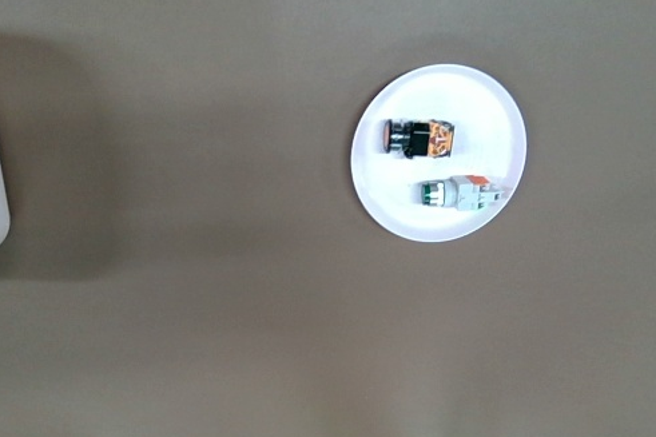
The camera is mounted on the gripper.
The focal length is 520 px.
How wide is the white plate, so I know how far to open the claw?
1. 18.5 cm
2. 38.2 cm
1
